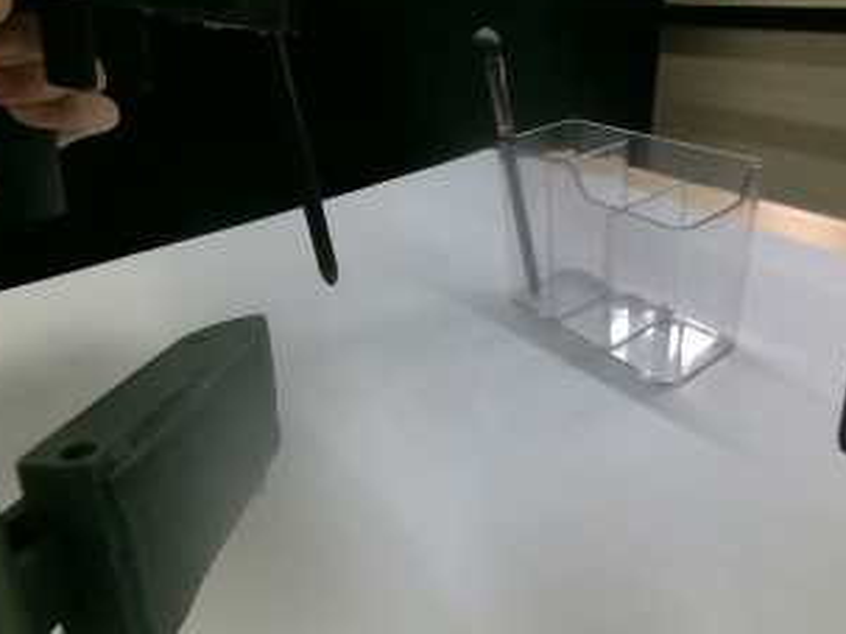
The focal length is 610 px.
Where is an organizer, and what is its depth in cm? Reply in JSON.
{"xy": [654, 283], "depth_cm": 27.4}
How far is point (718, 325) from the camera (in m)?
0.302
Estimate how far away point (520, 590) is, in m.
0.209
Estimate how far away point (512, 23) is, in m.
1.041
